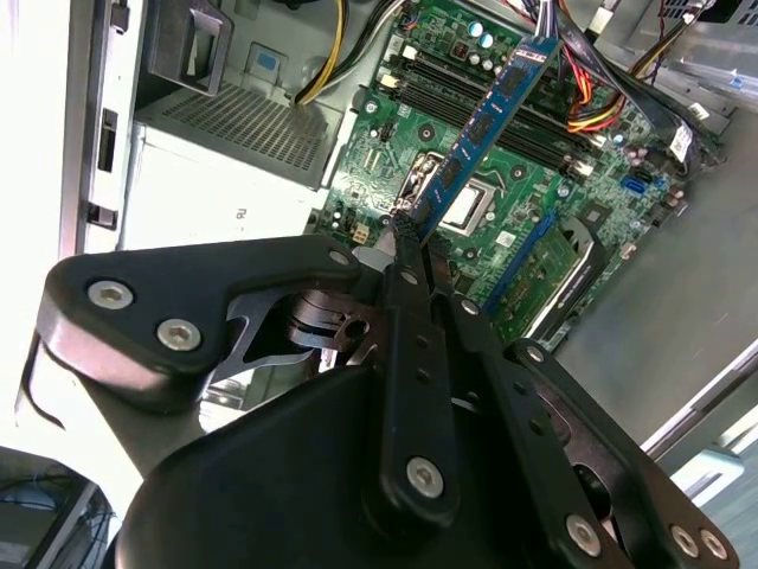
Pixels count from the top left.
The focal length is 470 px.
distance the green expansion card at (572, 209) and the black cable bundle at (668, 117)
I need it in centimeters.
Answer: Around 11.1 centimetres.
